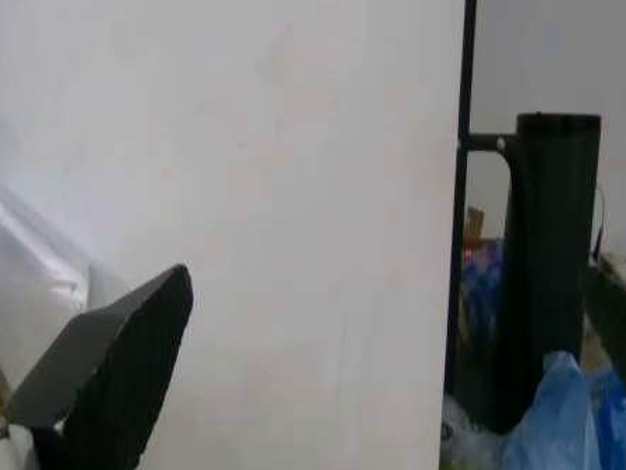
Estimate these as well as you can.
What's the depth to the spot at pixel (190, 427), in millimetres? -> The spot at pixel (190, 427) sits about 472 millimetres away.
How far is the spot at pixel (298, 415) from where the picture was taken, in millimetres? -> Depth: 484 millimetres.
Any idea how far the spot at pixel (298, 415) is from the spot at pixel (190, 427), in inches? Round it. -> Just about 4 inches.
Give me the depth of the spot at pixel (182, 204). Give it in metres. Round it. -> About 0.45 metres from the camera.
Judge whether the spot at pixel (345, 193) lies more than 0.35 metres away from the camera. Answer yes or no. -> yes
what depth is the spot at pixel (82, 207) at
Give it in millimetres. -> 437 millimetres, roughly.
